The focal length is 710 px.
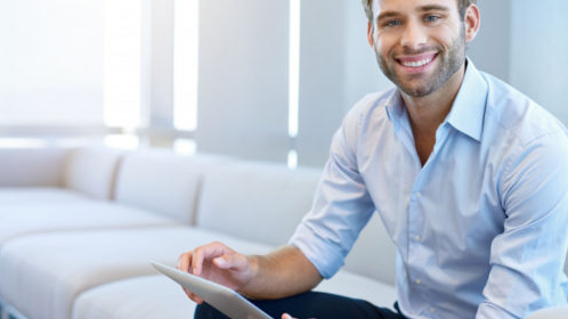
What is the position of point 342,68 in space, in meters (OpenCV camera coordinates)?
(0.24, -0.37, 2.90)

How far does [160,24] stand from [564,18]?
3.35 meters

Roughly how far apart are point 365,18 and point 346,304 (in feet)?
5.00

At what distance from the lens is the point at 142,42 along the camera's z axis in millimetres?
5055

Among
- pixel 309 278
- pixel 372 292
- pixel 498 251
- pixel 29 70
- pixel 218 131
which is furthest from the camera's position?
pixel 29 70

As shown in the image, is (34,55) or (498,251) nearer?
(498,251)

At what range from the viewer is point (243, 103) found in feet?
12.0

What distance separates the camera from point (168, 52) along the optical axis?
473 cm

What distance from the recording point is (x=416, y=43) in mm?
1321

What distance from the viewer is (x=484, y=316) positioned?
1.18 m

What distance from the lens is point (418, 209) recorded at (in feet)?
4.54

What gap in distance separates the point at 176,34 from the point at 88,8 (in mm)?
1015

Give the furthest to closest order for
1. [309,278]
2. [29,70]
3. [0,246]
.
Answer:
1. [29,70]
2. [0,246]
3. [309,278]

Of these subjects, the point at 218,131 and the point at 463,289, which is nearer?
the point at 463,289

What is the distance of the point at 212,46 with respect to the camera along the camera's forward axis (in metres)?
3.90

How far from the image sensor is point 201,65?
4000mm

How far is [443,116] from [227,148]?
2457 millimetres

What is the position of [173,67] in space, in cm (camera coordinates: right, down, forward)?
(-73, -61, 472)

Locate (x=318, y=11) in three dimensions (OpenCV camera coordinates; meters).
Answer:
(0.15, -0.63, 3.06)

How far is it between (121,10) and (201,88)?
1.56 m

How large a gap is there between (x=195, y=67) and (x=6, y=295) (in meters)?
2.10

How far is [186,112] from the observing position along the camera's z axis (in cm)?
458

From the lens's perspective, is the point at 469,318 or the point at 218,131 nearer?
the point at 469,318
